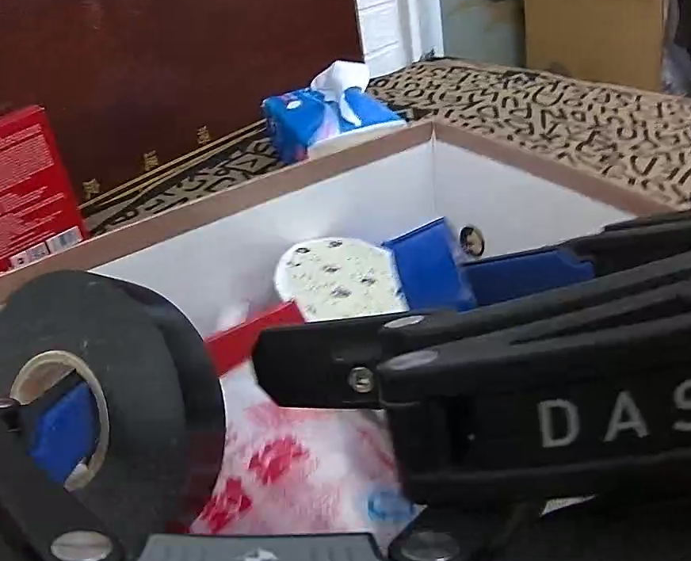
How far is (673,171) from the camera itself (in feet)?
1.525

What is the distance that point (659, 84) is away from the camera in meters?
0.922

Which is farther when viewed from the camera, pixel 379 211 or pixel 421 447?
pixel 379 211

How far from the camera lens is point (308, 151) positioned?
1.579 feet

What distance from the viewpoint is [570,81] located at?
691 millimetres

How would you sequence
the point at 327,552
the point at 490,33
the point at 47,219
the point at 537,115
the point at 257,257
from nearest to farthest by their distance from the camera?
1. the point at 327,552
2. the point at 257,257
3. the point at 47,219
4. the point at 537,115
5. the point at 490,33

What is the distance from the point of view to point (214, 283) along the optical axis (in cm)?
29.3

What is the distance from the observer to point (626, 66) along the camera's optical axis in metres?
0.938

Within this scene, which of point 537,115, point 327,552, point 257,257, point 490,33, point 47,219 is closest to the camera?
point 327,552

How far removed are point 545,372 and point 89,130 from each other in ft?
1.685

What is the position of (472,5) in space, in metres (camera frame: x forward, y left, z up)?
(0.930, -0.232, 0.465)

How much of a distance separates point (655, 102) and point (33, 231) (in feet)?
2.194

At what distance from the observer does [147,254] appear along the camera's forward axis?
0.888ft

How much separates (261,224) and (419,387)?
23.6cm

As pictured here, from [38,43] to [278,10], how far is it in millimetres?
299

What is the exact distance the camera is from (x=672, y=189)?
0.438m

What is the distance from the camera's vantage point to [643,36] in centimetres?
88.8

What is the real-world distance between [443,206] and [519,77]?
1.374ft

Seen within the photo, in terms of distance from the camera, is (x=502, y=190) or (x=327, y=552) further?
(x=502, y=190)

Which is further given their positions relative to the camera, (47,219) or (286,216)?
(47,219)

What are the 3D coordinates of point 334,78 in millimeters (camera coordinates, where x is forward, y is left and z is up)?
(515, 7, 182)

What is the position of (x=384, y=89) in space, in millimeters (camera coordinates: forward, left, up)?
(717, -53, 238)

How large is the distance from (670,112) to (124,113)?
1.916 ft
